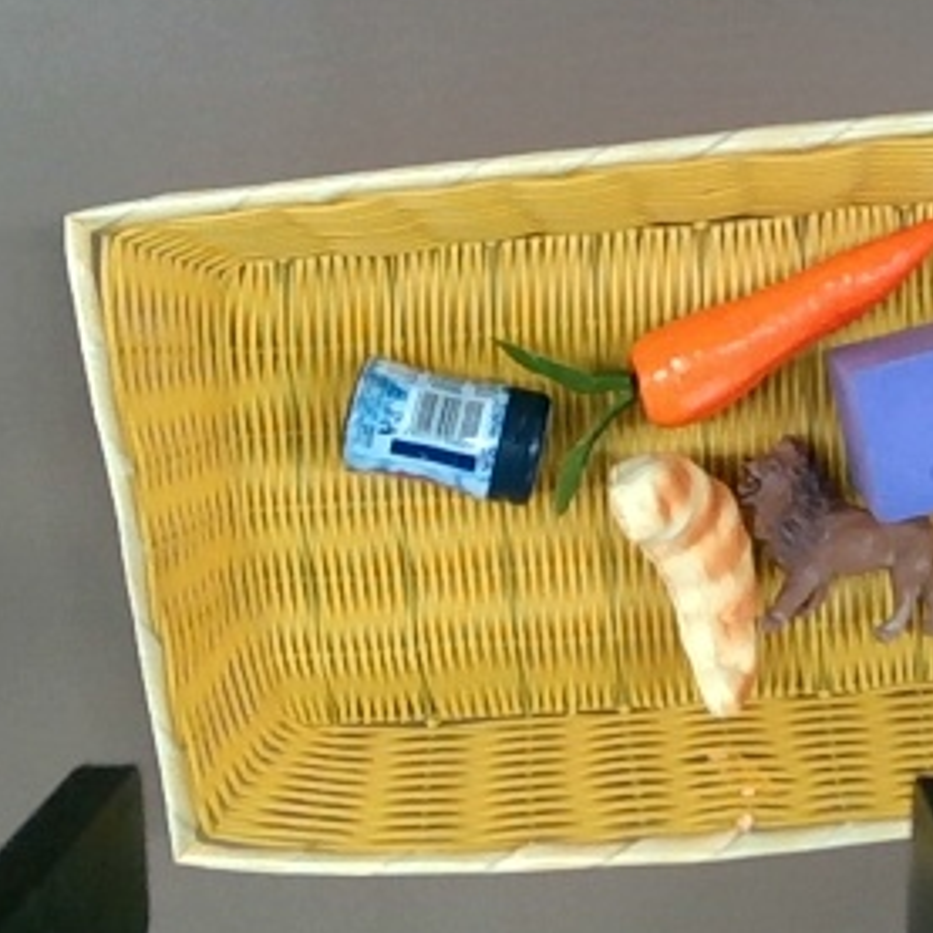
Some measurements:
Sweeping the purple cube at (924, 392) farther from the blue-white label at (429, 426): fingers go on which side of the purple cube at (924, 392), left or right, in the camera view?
Left
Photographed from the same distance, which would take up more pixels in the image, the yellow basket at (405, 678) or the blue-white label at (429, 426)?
The yellow basket
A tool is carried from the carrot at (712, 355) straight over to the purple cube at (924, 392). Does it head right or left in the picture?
Right
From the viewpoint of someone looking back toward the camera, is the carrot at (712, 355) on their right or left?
Left
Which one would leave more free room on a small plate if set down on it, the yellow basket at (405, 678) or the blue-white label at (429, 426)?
The blue-white label
